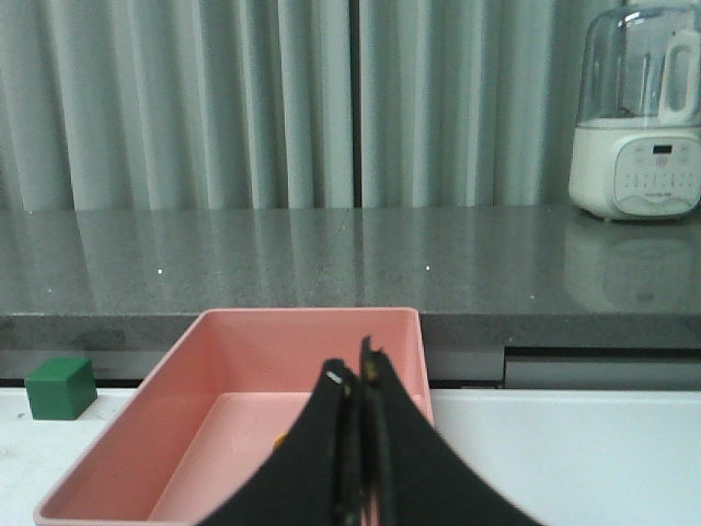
Tell me how far into the scene the spot at x=203, y=464 sits, measured from the camera. A rough figure will do.
Answer: Estimated at 50 centimeters.
In the actual world, the spot at x=203, y=464 is how far from the spot at x=156, y=91? A rough figure will do.
Answer: Looks like 92 centimeters.
Does the spot at x=458, y=477 or the spot at x=560, y=153 sit farther from the camera?
Answer: Farther: the spot at x=560, y=153
